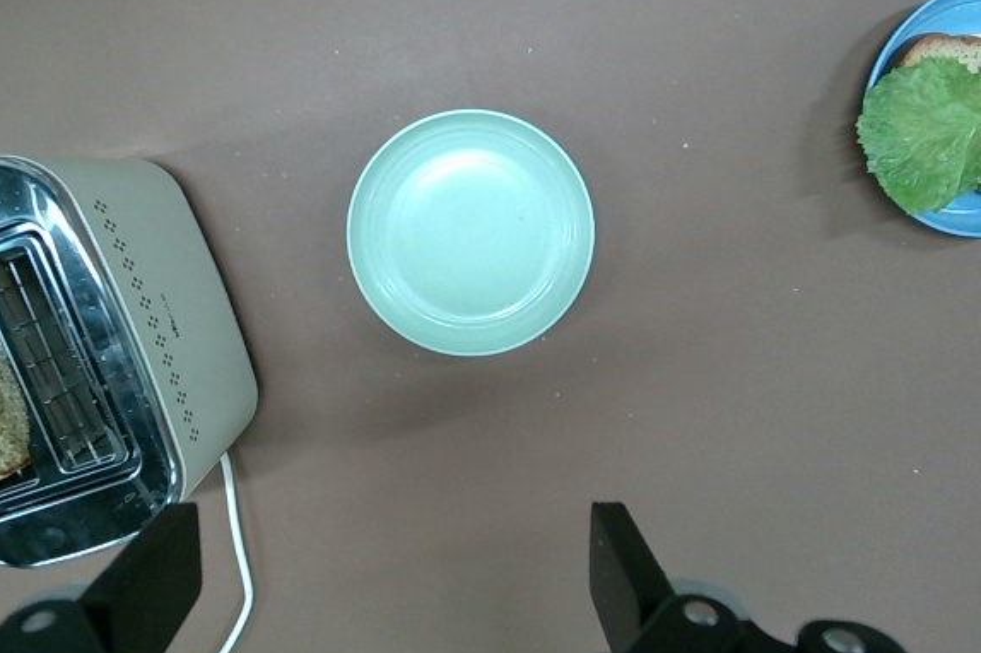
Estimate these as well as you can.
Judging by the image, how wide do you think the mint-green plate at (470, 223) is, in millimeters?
198 mm
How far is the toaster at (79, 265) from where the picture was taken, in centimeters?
38.3 cm
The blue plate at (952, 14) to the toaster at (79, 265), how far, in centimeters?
65.4 cm
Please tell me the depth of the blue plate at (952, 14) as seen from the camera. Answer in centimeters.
51.3 cm
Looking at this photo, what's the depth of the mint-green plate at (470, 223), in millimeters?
549 mm
